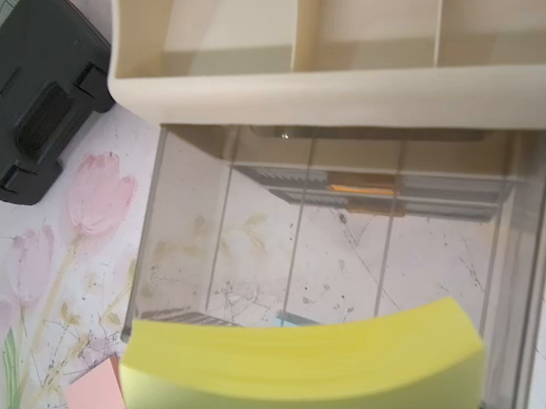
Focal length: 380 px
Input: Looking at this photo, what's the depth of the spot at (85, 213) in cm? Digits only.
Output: 52.1
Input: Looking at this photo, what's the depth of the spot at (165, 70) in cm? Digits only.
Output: 20.1
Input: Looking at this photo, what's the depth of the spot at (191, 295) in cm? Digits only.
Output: 23.6
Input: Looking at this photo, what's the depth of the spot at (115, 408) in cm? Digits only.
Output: 43.9
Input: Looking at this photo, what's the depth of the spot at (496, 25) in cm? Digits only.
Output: 14.3
